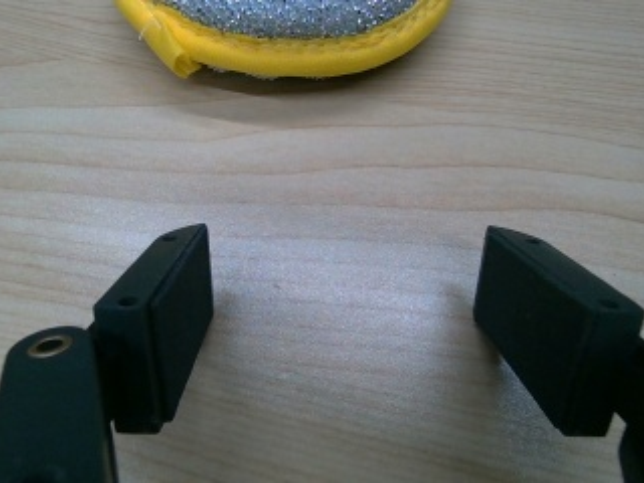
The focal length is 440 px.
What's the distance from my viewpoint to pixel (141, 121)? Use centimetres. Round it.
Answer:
Approximately 13 centimetres.
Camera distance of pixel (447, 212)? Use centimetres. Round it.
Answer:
About 12 centimetres.
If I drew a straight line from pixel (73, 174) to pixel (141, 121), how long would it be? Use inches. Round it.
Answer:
Straight line: 1 inch.
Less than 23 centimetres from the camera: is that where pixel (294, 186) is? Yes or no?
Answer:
yes
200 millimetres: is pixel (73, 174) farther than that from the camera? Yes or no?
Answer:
no
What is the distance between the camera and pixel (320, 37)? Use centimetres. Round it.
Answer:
Its depth is about 12 centimetres.
